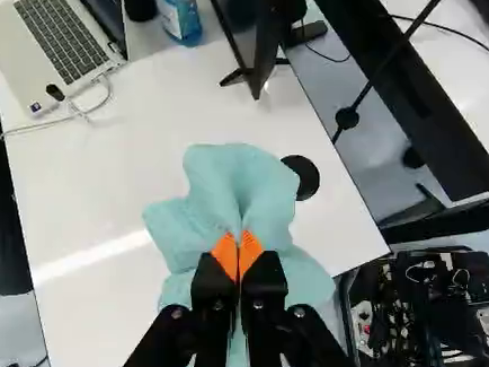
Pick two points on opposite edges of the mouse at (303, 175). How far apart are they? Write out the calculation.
Actual size: about 8.4 cm
Edge pixels: (295, 155), (312, 196)
Size in the image = sqrt((312 - 295)^2 + (196 - 155)^2) = 44 px
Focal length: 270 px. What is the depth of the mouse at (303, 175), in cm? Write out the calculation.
Distance = focal length * actual size / size in the image = 270 * 8.4 / 44 = 51.5 cm
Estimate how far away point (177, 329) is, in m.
0.118
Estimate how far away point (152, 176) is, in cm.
51.2
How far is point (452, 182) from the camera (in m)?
0.463
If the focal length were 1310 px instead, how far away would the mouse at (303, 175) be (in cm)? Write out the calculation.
Distance = focal length * actual size / size in the image = 1310 * 8.4 / 44 = 250.1 cm
